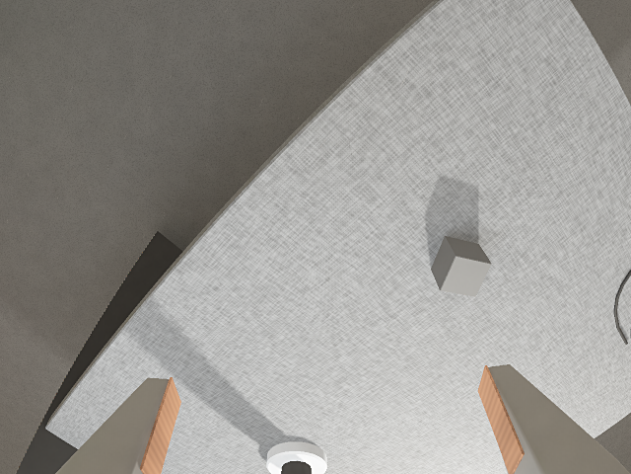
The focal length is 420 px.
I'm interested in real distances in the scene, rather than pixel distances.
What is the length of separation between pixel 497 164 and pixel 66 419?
705mm

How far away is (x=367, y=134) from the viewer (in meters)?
0.356

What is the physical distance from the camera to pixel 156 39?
96.2cm

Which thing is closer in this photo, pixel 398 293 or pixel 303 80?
pixel 398 293

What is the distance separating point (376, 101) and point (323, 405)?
378mm

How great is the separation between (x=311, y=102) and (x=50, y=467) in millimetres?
988

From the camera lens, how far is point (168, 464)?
1.972 ft

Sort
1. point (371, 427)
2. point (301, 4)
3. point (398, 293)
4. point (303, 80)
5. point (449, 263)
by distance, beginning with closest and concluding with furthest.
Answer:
point (449, 263), point (398, 293), point (371, 427), point (301, 4), point (303, 80)

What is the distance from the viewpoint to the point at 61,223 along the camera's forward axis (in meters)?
1.208

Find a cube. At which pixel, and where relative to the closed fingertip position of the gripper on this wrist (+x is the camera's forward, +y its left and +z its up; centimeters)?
[459, 267], offset (26.0, -12.9, 1.5)

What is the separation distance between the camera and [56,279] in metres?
1.311

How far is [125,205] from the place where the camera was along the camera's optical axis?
1.181 metres

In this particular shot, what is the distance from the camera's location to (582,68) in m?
0.318

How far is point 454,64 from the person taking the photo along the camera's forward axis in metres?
0.325

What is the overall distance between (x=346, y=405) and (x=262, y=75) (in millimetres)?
818

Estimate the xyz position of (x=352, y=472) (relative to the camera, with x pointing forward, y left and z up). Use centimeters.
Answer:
(60.1, -5.6, -37.5)

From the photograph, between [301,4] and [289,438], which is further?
[301,4]

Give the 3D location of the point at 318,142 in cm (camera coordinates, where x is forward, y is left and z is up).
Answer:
(35.9, -0.3, 8.1)
